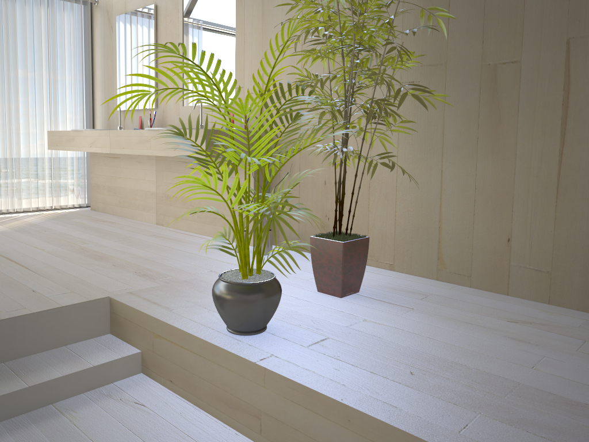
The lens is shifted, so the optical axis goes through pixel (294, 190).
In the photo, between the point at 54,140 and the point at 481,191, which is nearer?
the point at 481,191

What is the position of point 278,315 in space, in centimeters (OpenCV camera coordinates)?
(-6, 51, 208)

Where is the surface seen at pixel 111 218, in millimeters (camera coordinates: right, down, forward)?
(-1631, 254, 4533)

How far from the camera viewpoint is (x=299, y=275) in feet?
8.85

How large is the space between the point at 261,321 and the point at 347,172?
1401 millimetres

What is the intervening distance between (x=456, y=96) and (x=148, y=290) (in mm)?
1767

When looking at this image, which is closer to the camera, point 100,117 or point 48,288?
point 48,288

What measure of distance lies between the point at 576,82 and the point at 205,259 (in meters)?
2.12

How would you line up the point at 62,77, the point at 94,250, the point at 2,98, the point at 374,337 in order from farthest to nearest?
the point at 62,77 > the point at 2,98 > the point at 94,250 > the point at 374,337

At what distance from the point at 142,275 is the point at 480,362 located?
5.60 ft

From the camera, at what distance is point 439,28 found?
2.58 m

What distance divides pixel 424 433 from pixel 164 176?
10.8ft

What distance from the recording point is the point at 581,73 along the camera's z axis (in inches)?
84.5

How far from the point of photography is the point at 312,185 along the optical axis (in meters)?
3.22

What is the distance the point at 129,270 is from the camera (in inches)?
108

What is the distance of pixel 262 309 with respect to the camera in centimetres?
179

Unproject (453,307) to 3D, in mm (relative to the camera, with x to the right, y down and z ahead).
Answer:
(695, 509, 2224)

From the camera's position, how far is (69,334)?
216 centimetres

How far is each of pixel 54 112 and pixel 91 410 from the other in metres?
3.74

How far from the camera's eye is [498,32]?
237 centimetres

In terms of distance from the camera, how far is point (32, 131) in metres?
4.70

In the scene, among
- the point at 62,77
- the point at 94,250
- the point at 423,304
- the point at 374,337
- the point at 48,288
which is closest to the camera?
the point at 374,337

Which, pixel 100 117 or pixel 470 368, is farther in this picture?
pixel 100 117
